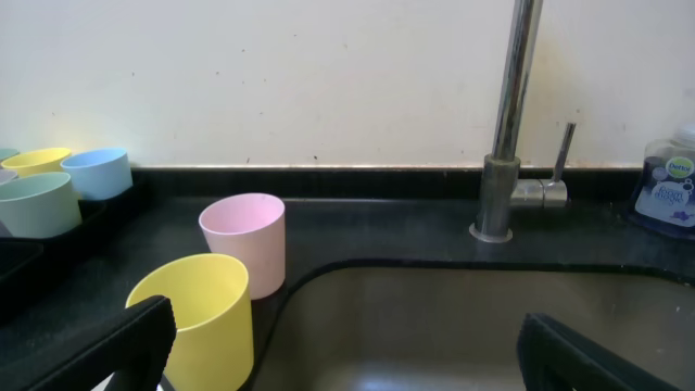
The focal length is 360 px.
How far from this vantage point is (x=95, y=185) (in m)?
0.411

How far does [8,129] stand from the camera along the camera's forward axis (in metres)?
0.483

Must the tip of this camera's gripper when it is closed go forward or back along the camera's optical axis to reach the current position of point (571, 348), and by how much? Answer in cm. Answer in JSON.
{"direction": "back", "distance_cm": 2.2}

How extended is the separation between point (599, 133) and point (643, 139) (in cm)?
5.2

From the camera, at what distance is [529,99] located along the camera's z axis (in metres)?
0.412

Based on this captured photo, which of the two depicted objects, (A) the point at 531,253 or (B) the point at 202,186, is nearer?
(A) the point at 531,253

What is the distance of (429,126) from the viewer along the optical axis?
17.08 inches

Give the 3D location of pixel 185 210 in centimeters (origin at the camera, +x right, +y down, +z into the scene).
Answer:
(-21.1, 1.3, 45.9)

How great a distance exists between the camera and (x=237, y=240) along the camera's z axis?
0.283 metres

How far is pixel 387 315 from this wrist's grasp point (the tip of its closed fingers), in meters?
0.291

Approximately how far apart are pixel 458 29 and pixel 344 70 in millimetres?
133

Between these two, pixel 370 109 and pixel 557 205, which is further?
pixel 370 109

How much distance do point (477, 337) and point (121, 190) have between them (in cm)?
45.2

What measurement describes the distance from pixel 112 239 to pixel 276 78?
0.880 feet

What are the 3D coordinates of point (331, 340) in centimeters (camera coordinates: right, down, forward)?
(-1.6, 14.3, 36.0)

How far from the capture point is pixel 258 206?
1.078 feet

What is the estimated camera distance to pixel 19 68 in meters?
0.445

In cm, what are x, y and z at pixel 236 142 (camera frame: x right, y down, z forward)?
(-14.6, -7.5, 46.4)

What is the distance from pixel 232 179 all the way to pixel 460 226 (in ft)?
0.967

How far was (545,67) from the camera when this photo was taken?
397mm

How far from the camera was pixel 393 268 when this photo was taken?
0.354m

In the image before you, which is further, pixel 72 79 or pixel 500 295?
pixel 72 79

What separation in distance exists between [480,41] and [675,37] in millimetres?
202

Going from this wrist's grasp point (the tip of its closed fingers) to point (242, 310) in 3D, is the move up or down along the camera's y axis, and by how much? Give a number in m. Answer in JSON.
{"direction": "down", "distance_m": 0.038}

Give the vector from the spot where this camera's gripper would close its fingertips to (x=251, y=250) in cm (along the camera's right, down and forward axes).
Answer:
(-7.9, 1.2, 19.2)
